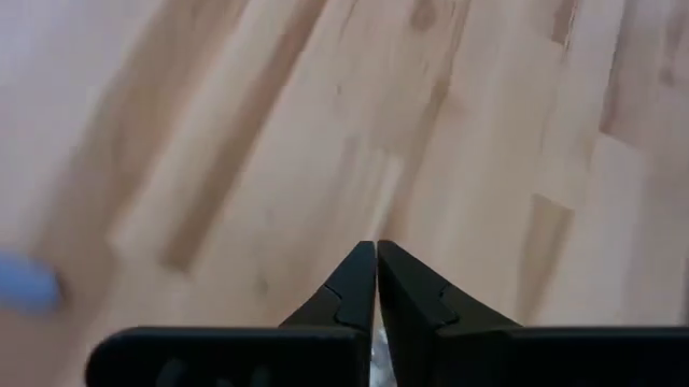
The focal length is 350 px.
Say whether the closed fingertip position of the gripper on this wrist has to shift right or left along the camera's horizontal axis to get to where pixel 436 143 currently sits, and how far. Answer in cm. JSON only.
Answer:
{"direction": "right", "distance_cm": 4.9}

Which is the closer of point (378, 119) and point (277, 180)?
point (277, 180)

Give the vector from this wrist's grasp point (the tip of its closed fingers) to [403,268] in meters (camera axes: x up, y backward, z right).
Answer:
(0.002, 0.026, 0.003)

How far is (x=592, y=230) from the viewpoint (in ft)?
0.789

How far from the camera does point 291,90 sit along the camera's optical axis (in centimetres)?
21.6

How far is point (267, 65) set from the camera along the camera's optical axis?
21.6cm

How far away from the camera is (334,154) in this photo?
0.213 meters

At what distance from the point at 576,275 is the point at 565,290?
0.54 inches

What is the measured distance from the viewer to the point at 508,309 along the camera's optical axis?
0.216m

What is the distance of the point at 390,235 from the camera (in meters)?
0.210

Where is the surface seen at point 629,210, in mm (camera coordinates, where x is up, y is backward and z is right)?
(-10, -251, 205)

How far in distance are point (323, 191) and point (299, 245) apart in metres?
0.034

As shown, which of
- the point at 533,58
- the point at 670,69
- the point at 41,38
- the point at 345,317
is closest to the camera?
the point at 345,317

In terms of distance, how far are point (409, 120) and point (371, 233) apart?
7.9cm

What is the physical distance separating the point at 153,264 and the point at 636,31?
1.314 feet

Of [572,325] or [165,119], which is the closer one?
[165,119]

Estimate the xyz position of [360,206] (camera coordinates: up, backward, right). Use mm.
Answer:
(-6, -210, 8)

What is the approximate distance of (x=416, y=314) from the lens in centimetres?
6.8

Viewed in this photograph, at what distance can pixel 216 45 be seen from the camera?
0.694 ft

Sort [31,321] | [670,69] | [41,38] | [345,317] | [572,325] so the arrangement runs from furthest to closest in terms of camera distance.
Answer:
1. [670,69]
2. [572,325]
3. [41,38]
4. [31,321]
5. [345,317]

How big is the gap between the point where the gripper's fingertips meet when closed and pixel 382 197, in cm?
10.7

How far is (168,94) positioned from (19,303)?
127 millimetres

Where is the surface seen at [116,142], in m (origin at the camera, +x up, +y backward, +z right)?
(0.030, -0.188, -0.125)

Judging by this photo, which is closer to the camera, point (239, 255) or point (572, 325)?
point (239, 255)

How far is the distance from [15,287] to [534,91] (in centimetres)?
33.1

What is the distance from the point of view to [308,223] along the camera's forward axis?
0.660 ft

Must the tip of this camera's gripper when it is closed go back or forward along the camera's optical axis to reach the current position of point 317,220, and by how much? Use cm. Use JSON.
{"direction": "forward", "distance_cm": 9.3}
